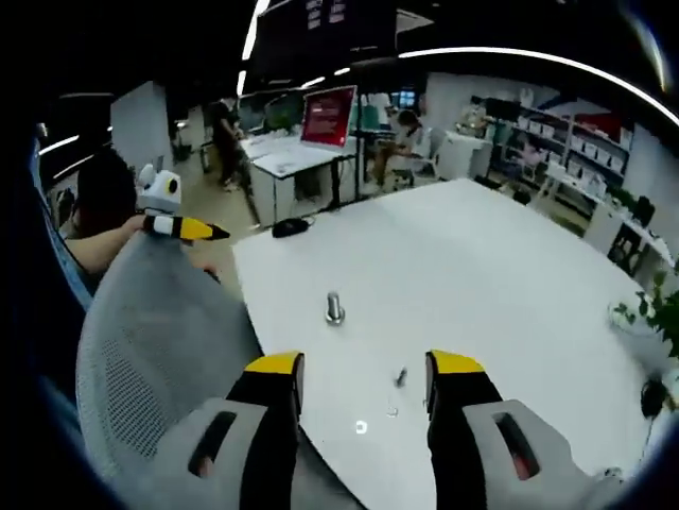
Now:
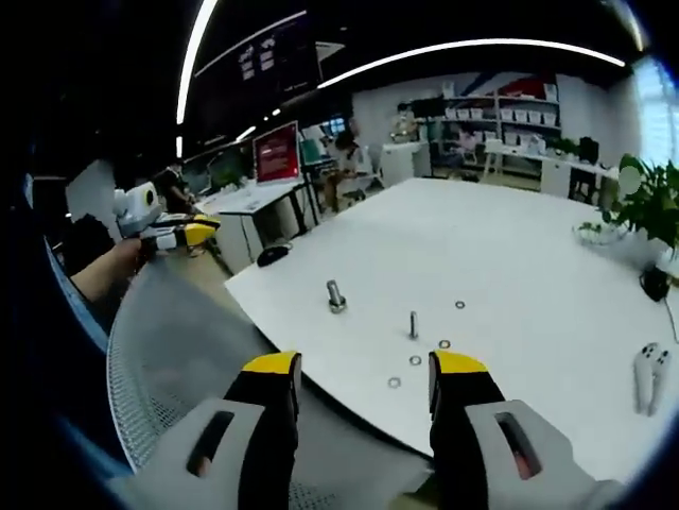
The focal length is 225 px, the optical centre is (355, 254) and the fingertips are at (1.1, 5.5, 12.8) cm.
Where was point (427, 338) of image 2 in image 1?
[411, 392]
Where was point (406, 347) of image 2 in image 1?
[390, 393]
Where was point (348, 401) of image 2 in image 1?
[314, 435]
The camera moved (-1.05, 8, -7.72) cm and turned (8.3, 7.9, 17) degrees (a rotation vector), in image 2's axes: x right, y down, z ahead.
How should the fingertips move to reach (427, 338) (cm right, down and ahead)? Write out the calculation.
Match in image 1: (411, 392)
Lens distortion: too large to triangulate
Estimated depth ≈ 35.1 cm
Right of the camera ≈ 12.1 cm
Down from the camera ≈ 14.3 cm
From the fingertips = (right, down, depth) - fingertips = (12.1, 14.3, 35.1) - (1.1, 5.5, 12.8) = (11.0, 8.8, 22.3) cm
Between the fingers? no
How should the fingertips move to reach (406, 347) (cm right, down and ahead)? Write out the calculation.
Match in image 1: (390, 393)
Lens distortion: too large to triangulate
Estimated depth ≈ 34.4 cm
Right of the camera ≈ 8.5 cm
Down from the camera ≈ 15.6 cm
From the fingertips = (right, down, depth) - fingertips = (8.5, 15.6, 34.4) - (1.1, 5.5, 12.8) = (7.4, 10.1, 21.6) cm
Between the fingers? no
